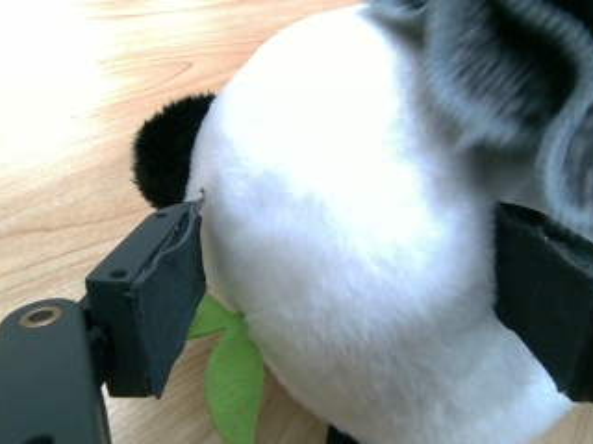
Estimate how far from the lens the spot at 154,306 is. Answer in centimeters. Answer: 7.2 centimeters
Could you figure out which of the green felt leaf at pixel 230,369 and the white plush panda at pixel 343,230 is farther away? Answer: The green felt leaf
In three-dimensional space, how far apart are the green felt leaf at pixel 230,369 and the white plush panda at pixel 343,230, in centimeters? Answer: 6.8 centimeters
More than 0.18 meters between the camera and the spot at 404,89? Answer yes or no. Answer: No
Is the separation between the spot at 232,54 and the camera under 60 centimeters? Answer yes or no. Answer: Yes
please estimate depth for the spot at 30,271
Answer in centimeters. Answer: 13.8 centimeters
